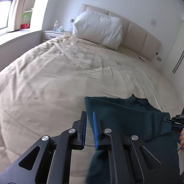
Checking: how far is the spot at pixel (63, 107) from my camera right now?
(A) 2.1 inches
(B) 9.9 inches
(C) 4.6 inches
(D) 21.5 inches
B

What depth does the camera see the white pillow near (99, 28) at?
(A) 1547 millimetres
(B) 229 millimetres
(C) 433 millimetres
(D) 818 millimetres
D

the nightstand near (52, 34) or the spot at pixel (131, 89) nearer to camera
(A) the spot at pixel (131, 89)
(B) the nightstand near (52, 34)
A

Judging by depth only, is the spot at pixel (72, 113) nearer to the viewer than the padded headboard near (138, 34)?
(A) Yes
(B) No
A

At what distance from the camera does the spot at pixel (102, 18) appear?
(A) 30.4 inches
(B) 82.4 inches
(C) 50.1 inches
A

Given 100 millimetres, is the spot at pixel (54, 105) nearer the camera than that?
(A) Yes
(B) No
B

